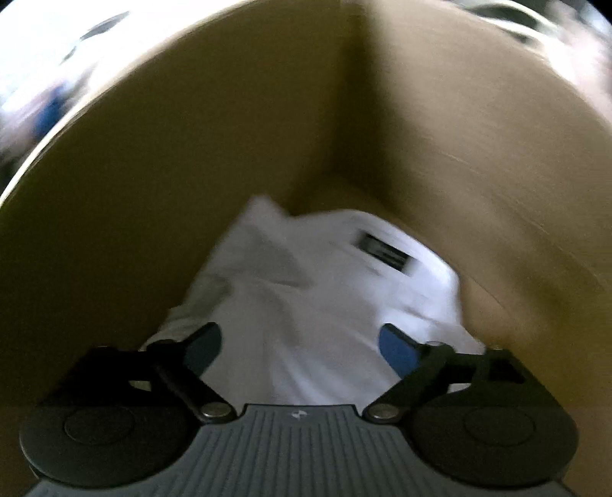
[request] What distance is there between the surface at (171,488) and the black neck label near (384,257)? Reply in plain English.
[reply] Roughly 241 millimetres.
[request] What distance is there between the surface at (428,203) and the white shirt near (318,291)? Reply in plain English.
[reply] Roughly 119 millimetres.
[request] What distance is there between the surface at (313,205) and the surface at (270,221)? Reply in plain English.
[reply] Roughly 73 millimetres.
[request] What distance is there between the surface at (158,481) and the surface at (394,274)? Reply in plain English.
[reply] Roughly 239 millimetres.
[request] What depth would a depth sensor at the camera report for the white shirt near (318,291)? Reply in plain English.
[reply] It's 227 millimetres away.
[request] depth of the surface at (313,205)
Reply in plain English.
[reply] I'd say 262 millimetres.
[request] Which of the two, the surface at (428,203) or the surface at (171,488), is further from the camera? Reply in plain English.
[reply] The surface at (428,203) is further away.
